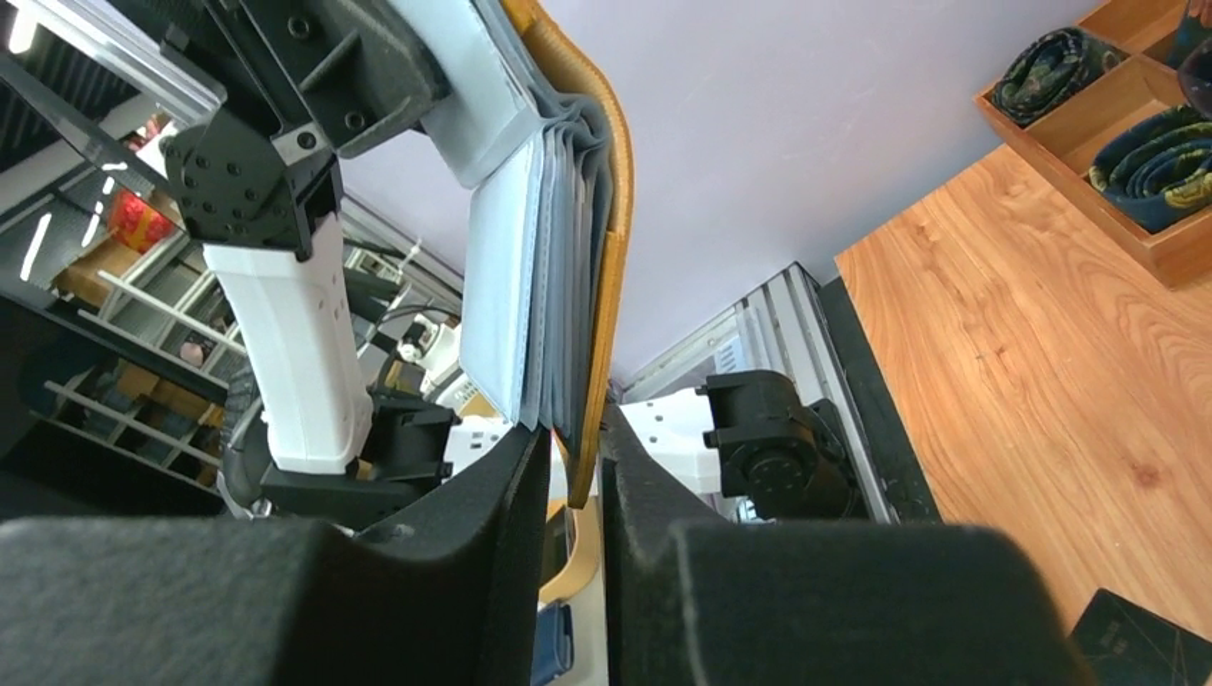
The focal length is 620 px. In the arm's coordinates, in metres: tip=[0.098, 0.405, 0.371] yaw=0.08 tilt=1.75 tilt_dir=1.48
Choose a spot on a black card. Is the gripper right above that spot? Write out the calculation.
Black card: pixel (1142, 650)
Where the gripper would land: (575, 419)
Error right in the image ≈ 0.058 m
Error up in the image ≈ 0.053 m (measured in the arm's xy plane; from this camera angle, the point appears below the landing spot)
Image right, in the arm's axes = (cos(yaw), sin(yaw)) = (cos(0.08), sin(0.08)) = (0.997, 0.080)
Image up, in the arm's axes = (-sin(yaw), cos(yaw)) = (-0.080, 0.997)
Move = error right * image right + error up * image up = 0.058 * (0.997, 0.080) + 0.053 * (-0.080, 0.997) = (0.054, 0.057) m
Goal = tip + move = (0.098, 0.405) + (0.054, 0.057) = (0.152, 0.462) m
Length of the move = sqrt(0.054^2 + 0.057^2) = 0.079 m
Lined up (within 0.02 m)? 0.079 >= 0.02, so no
